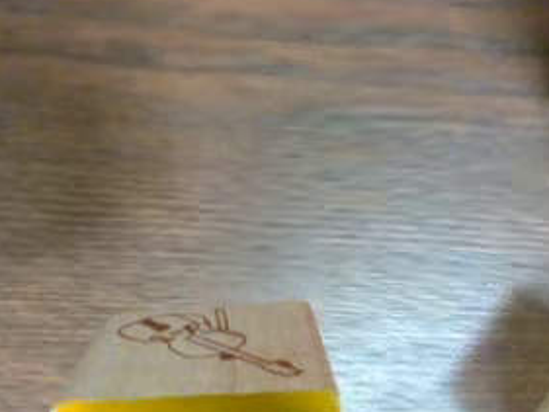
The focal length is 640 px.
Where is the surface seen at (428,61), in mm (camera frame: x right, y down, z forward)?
(29, -27, 129)

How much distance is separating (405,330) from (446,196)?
0.03 metres

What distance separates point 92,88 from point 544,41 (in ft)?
0.29

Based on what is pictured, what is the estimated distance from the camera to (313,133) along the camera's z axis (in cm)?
12.6

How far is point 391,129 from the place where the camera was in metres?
0.13

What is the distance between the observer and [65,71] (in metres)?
0.11

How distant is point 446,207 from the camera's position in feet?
0.45

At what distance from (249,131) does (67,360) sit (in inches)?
2.29

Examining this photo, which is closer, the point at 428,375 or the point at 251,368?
the point at 251,368

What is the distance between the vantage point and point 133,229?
0.12 m

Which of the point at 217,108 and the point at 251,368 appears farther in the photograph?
the point at 217,108

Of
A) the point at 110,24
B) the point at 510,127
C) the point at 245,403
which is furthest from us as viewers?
the point at 510,127

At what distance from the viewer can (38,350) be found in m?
0.12

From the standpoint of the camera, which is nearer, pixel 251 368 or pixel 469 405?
pixel 251 368

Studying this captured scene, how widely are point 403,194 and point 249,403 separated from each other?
76 mm

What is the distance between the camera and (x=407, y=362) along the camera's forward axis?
14.6cm

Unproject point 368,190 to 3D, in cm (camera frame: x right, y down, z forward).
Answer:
(1.8, -0.3, 13.2)

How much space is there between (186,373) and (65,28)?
0.07m

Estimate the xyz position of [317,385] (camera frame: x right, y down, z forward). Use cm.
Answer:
(0.5, 2.0, 7.0)

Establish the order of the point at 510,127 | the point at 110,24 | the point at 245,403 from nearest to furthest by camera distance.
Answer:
1. the point at 245,403
2. the point at 110,24
3. the point at 510,127

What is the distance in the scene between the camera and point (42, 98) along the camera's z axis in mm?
109

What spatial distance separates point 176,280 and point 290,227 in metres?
0.03

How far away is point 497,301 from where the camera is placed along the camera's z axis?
0.487ft
